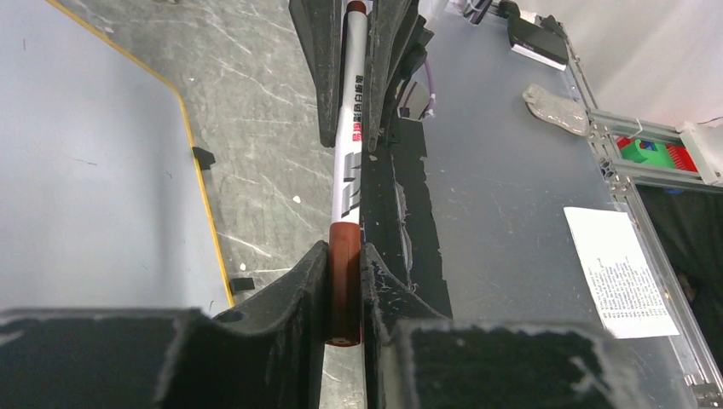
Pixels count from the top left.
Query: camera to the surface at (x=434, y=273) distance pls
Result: ~47.7 cm.
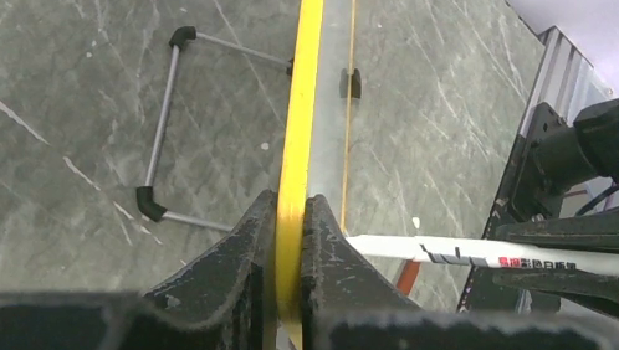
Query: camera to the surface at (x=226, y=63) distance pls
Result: ~43.7 cm.
